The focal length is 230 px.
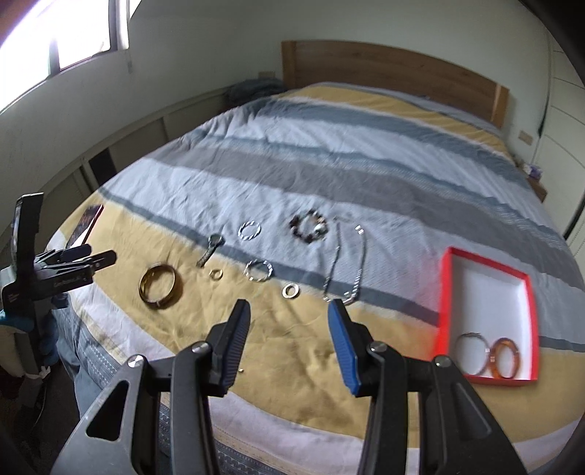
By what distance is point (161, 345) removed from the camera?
24.5cm

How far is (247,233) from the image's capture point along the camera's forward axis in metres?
0.39

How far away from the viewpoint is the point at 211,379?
0.06 meters

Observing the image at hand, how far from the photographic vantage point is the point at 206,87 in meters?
1.36

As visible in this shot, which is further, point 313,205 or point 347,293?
point 313,205

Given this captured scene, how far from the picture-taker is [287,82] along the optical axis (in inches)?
60.30

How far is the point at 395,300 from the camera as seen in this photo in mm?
277

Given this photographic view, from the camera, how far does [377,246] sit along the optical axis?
34.8 centimetres

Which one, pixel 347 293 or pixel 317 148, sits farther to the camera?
pixel 317 148

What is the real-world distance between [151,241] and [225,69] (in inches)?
73.25

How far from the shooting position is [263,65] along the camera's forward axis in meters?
1.51

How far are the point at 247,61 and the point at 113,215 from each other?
1.96 m

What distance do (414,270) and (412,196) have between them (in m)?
0.21

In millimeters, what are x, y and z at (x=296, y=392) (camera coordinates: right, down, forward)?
(8, 159, 206)

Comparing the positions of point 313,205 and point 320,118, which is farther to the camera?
point 320,118

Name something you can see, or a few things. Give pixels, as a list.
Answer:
- red box (490, 314)
- dark amber bangle (160, 287)
- necklace (347, 268)

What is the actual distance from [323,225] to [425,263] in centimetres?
18.9

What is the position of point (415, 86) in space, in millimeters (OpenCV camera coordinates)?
(922, -1165, 1139)
